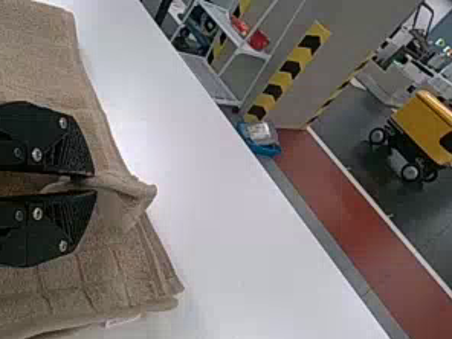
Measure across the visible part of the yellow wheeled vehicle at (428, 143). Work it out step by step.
Physical size ≈ 71.7 cm
Edge pixels: (400, 110), (446, 165)
Size in pixels = √((446 - 400)² + (165 - 110)²) = 72 px
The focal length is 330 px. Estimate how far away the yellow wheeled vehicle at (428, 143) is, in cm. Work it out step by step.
Distance = focal length × physical size / size in pixels = 330 × 71.7 / 72 = 328.6 cm
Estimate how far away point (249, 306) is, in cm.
30.6
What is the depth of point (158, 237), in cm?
28.9
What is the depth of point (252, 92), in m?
2.36
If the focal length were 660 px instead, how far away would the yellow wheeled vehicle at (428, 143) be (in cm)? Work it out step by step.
Distance = focal length × physical size / size in pixels = 660 × 71.7 / 72 = 657.2 cm
